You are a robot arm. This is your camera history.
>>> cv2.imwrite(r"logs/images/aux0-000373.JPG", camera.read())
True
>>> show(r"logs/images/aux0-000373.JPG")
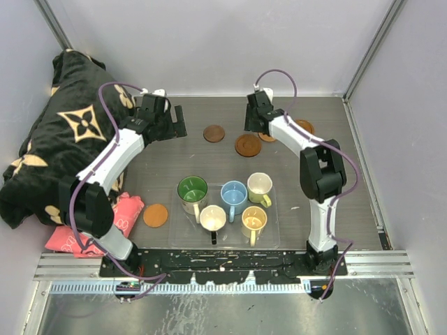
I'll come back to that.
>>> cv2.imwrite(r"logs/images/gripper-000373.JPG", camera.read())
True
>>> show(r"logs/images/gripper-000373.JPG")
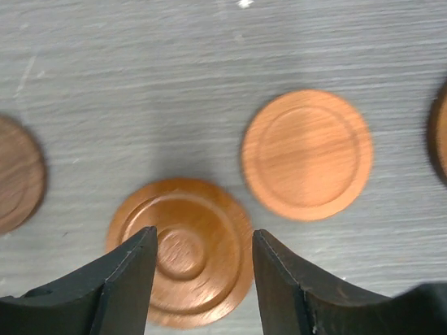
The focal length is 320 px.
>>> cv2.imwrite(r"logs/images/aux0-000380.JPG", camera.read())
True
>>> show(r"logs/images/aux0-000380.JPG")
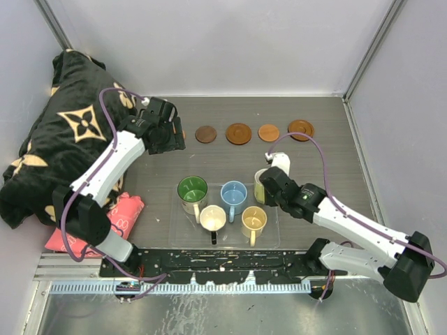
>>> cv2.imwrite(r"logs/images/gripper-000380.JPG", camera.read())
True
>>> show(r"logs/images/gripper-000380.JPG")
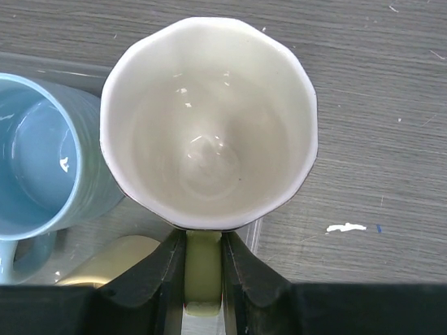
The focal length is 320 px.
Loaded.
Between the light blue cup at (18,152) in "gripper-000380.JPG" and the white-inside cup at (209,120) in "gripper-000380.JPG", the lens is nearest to the white-inside cup.
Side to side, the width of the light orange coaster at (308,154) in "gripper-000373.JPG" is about 90 mm.
